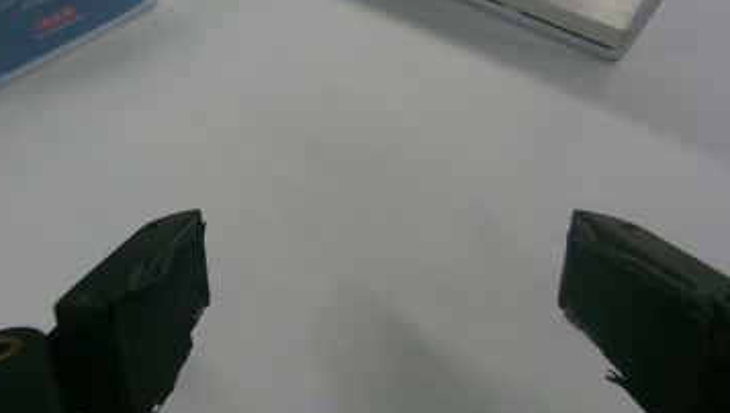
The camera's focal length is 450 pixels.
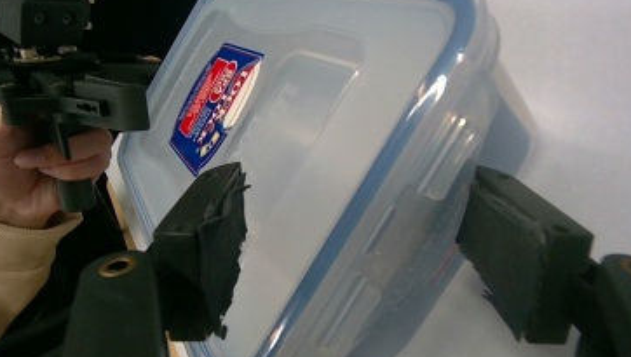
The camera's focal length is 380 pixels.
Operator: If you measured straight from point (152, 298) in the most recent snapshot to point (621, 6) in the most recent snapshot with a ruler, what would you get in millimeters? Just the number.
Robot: 169
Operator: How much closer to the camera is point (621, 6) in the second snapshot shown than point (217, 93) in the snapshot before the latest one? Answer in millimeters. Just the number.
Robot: 65
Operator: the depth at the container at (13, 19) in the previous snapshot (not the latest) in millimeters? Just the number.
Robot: 179
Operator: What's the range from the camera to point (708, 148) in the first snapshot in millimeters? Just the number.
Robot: 200
